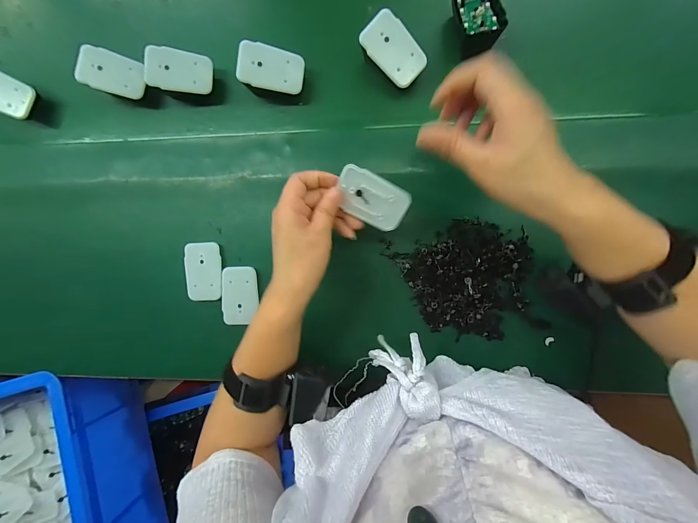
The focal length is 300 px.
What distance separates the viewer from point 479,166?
0.753 ft

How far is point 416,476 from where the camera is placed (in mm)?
181

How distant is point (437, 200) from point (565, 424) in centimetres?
23.3

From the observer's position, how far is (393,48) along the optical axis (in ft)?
1.025

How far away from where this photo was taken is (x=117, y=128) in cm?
37.7

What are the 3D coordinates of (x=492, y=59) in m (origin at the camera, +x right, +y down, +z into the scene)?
(0.099, -0.140, 0.210)

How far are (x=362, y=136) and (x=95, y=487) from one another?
1.890 feet

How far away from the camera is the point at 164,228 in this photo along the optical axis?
66.2cm

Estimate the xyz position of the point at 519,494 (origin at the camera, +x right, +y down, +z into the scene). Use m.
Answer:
(0.093, 0.126, 0.164)

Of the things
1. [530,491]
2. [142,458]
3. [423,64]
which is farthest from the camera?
[142,458]

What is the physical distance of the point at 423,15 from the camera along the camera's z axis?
0.348 metres

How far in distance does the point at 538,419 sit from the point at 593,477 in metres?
0.039

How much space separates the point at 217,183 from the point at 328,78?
0.595 feet

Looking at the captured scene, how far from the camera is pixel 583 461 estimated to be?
16.5 cm

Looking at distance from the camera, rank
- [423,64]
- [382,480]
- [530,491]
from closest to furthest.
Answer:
1. [530,491]
2. [382,480]
3. [423,64]

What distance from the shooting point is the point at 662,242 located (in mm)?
214

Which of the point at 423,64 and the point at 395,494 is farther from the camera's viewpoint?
the point at 423,64

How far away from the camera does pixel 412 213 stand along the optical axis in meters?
0.346

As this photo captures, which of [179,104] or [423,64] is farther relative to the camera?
[179,104]

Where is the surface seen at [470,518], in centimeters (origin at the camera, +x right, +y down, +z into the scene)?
(6.5, 13.7, 16.2)

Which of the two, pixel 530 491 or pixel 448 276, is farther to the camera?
pixel 448 276

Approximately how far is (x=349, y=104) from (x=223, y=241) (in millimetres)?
222

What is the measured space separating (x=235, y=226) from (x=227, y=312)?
102 mm
